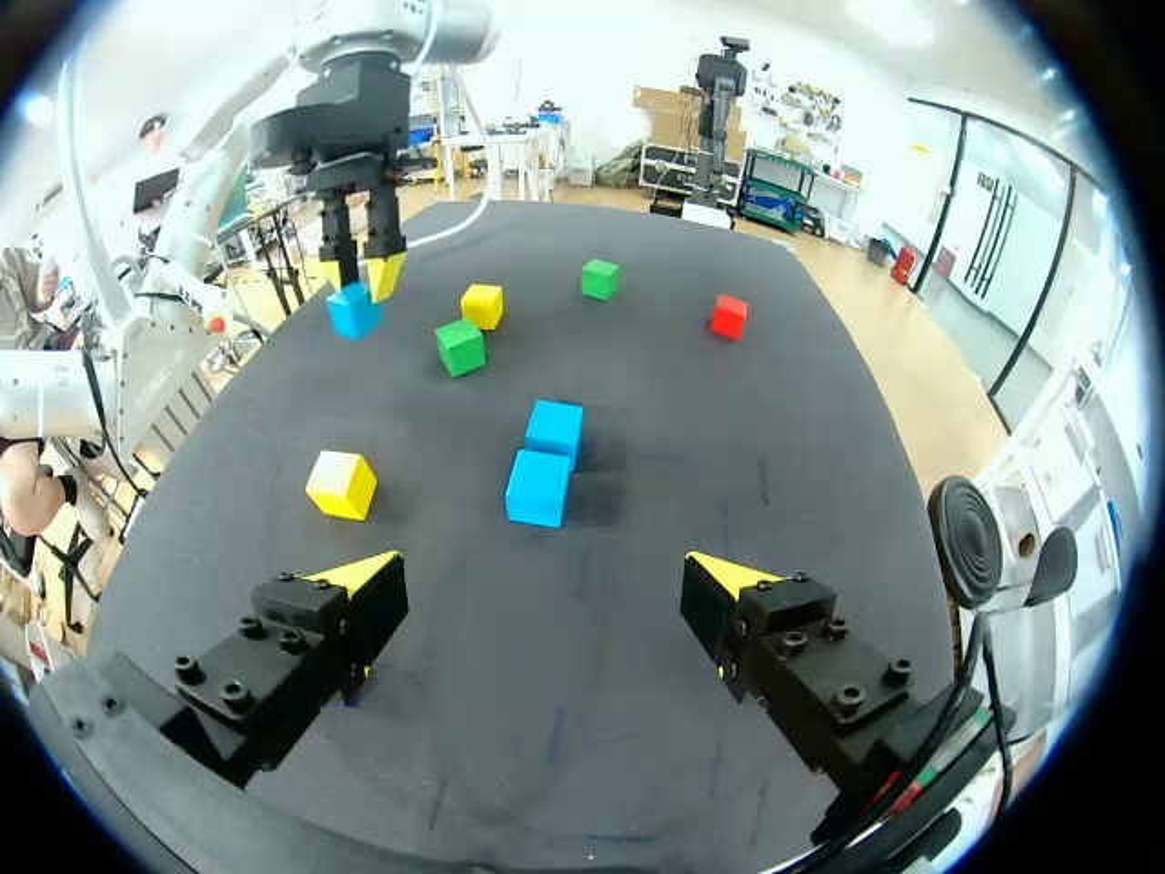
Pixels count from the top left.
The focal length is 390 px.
Q: Quick one: in the image, is the blue cube at (539, 477) right of the yellow cube at (341, 483) or left of it?
Options: left | right
A: right
Q: Considering the gripper fingers open to 5 cm, is the blue cube at (539, 477) too wide to fit between them?
Options: No | Yes
A: No
Q: Does the width of the green cube at (459, 337) exceed 2 cm?
Options: No | Yes
A: Yes
